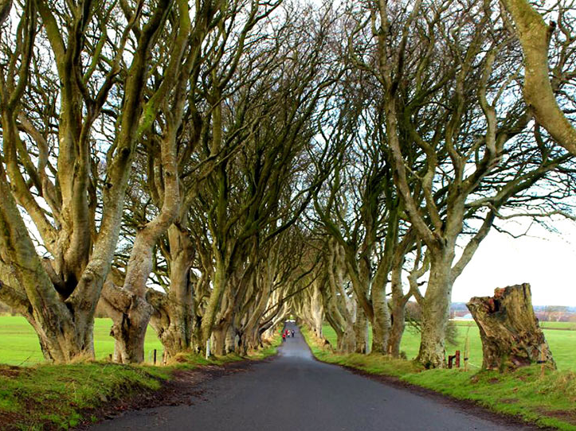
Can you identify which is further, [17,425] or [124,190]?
[124,190]

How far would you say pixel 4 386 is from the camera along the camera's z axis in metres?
5.79

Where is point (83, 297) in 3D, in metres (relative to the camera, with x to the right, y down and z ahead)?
(-3.46, 1.39, 8.92)

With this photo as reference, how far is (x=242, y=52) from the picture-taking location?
14632 millimetres

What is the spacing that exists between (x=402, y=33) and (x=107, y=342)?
1836 inches

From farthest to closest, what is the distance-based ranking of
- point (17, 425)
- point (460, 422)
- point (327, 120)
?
point (327, 120)
point (460, 422)
point (17, 425)

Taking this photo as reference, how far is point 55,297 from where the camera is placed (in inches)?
330

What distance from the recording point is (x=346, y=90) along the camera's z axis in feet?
60.7

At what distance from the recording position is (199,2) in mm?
11059

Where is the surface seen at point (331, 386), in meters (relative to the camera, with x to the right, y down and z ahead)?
(0.94, 3.78, 11.95)

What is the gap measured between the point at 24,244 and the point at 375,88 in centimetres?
1301

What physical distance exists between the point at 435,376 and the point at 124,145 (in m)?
8.99

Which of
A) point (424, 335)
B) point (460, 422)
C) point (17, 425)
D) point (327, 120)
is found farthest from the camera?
point (327, 120)

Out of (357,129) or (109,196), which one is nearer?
(109,196)

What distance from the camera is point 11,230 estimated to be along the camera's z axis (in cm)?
782

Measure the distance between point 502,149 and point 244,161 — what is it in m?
8.69

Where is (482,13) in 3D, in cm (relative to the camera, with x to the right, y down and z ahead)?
(493, -516, 1404)

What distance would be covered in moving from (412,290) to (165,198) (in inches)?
407

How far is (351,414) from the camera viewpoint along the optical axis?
7.55 metres

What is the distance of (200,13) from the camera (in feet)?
35.1

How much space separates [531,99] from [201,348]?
14.4 metres

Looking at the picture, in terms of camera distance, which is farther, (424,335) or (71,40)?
(424,335)

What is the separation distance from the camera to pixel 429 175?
15378 millimetres
